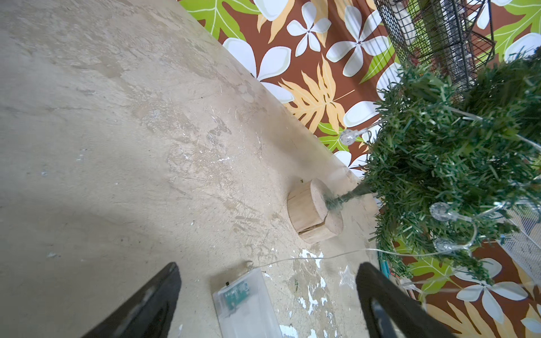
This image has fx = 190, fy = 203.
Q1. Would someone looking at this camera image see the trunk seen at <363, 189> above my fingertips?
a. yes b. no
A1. a

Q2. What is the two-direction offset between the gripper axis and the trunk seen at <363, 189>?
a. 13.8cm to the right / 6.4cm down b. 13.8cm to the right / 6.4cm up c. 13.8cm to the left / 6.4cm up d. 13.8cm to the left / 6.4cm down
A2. a

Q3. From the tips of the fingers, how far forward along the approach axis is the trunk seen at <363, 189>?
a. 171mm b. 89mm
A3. a

